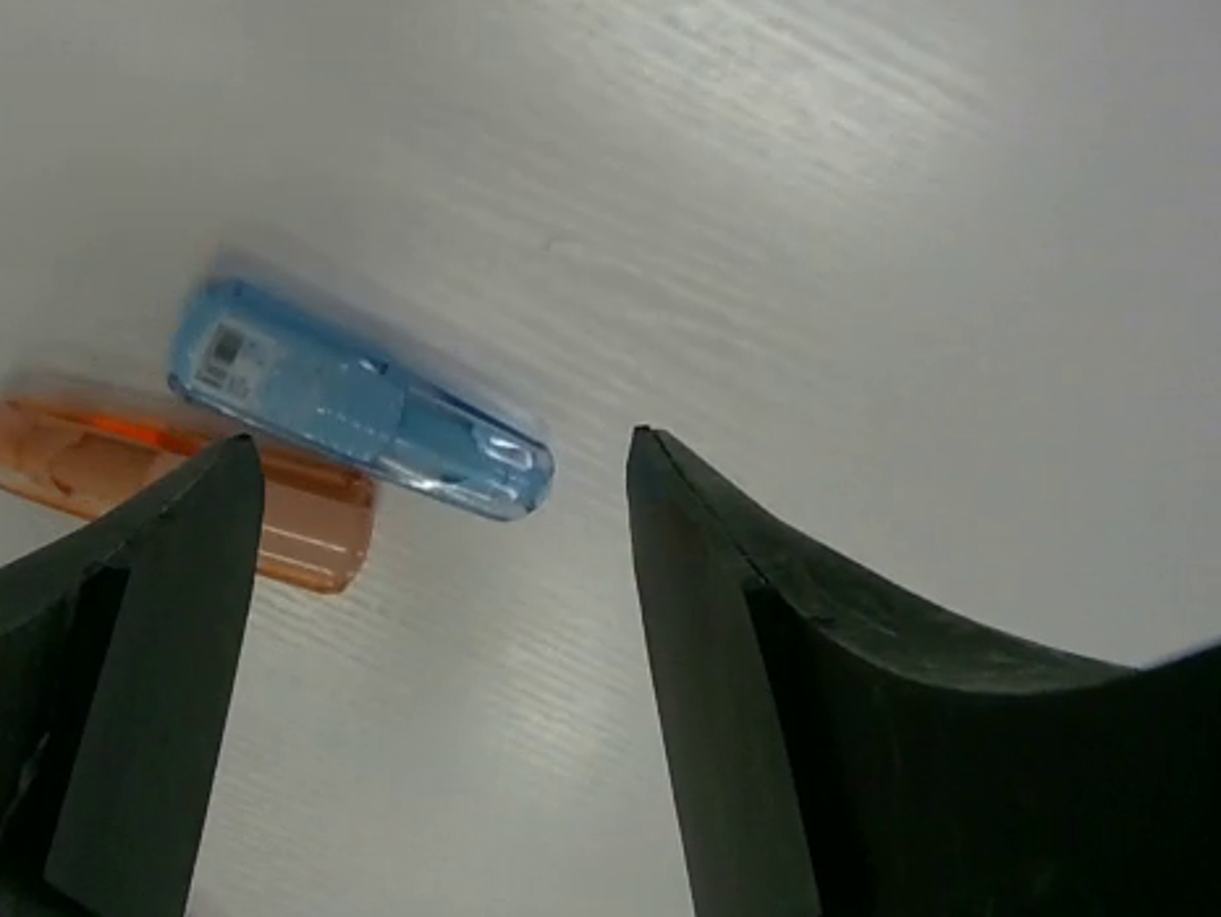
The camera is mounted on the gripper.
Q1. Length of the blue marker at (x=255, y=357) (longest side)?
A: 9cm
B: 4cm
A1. A

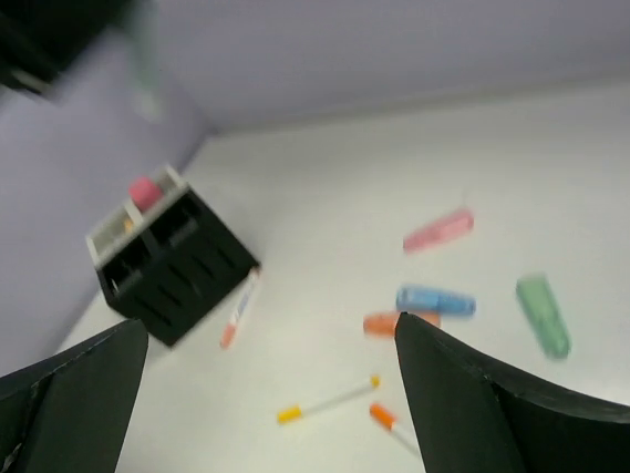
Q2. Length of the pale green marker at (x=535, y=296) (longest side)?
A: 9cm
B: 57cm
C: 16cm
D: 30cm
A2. A

